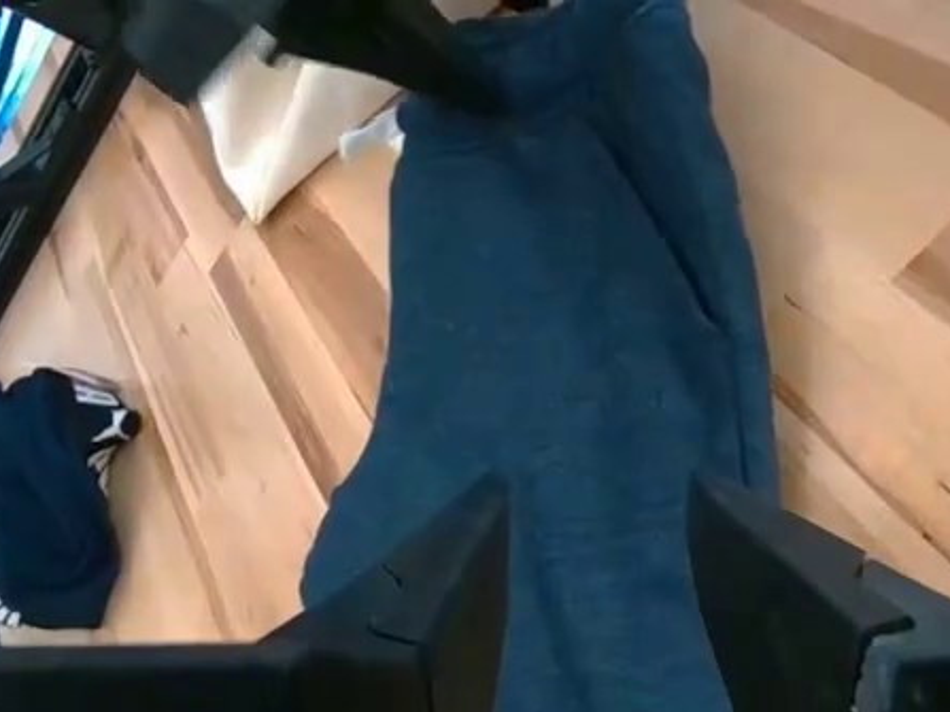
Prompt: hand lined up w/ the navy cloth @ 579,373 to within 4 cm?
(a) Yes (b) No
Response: a

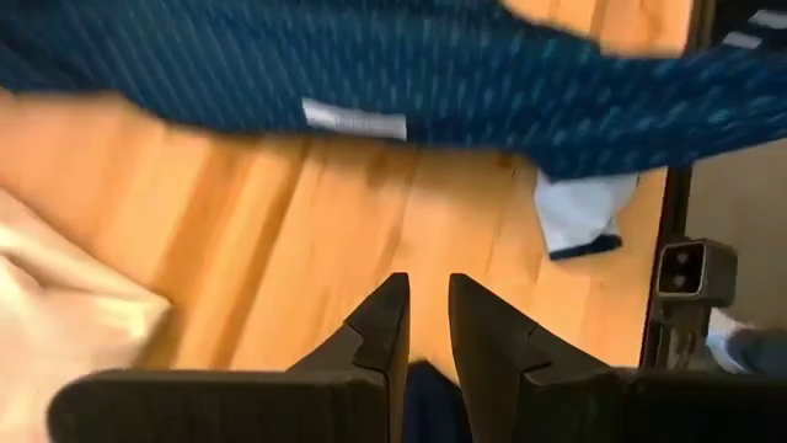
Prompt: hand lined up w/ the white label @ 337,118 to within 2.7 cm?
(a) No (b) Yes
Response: a

